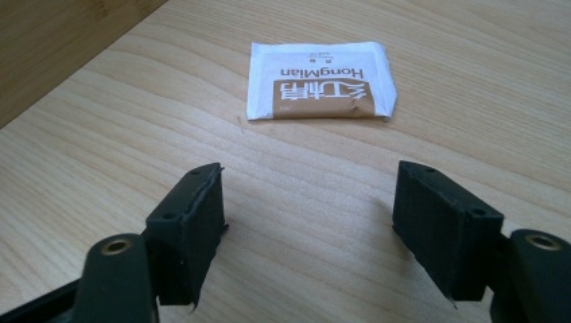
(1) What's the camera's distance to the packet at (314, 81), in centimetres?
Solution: 13.4
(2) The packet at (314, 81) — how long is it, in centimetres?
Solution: 6.7
